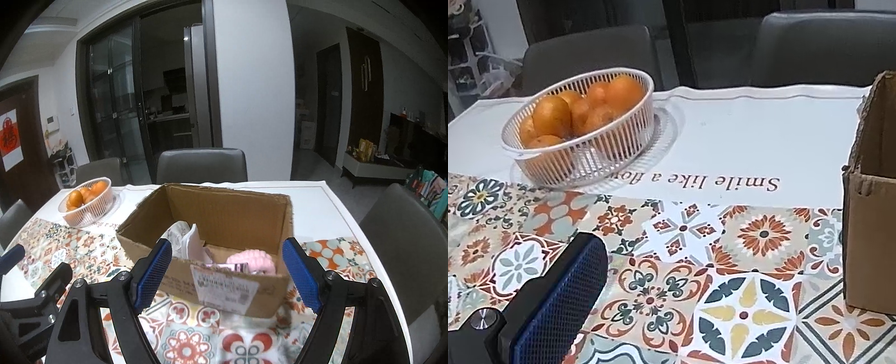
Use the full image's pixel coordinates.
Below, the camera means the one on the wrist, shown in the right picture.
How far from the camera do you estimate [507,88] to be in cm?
185.5

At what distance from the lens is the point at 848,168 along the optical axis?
0.719 ft

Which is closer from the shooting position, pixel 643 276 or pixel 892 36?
pixel 643 276

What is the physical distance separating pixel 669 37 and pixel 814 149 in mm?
1342

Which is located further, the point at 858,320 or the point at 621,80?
the point at 621,80

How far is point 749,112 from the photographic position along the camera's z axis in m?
0.600

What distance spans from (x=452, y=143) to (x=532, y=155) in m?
0.447

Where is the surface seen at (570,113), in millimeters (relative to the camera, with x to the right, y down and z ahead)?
(-162, -103, 607)

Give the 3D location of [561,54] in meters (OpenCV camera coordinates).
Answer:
(-0.259, -0.273, 0.834)

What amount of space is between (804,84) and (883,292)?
0.474 metres

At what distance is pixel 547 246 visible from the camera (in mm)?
469

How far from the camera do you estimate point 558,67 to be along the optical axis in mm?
835

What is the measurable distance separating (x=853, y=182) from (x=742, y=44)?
276.7 centimetres

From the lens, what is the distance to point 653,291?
37.9 cm

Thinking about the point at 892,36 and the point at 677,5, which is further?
the point at 677,5

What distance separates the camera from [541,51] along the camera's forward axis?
33.84 inches

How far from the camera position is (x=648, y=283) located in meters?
0.389
